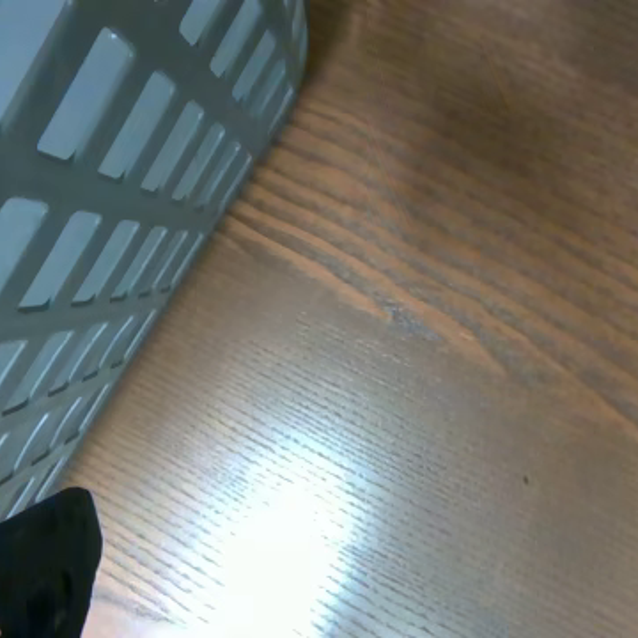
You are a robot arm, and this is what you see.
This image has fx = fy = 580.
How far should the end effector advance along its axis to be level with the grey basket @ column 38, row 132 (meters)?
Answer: 0.036
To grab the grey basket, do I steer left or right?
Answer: left
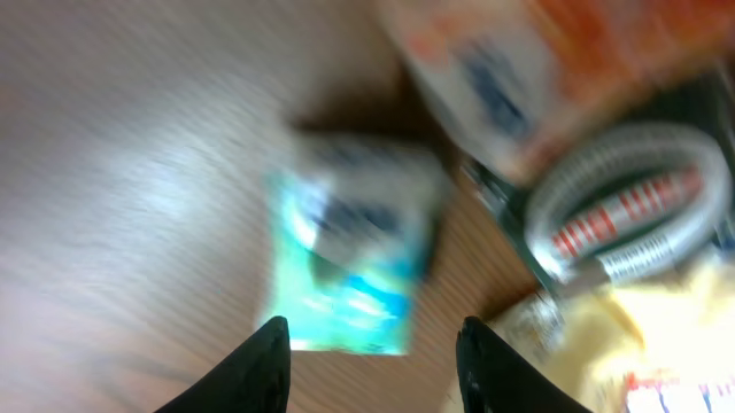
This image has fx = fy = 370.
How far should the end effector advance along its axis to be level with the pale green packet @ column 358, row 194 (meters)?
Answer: 0.035
